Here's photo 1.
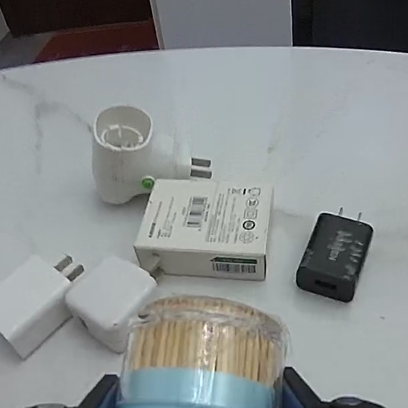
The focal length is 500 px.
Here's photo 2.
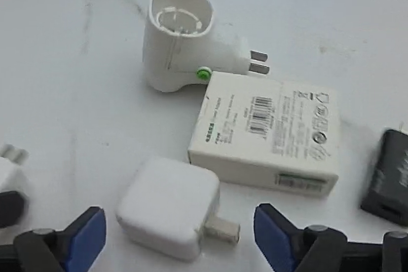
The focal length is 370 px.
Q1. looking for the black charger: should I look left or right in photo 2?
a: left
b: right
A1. b

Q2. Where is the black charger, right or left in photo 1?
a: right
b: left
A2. a

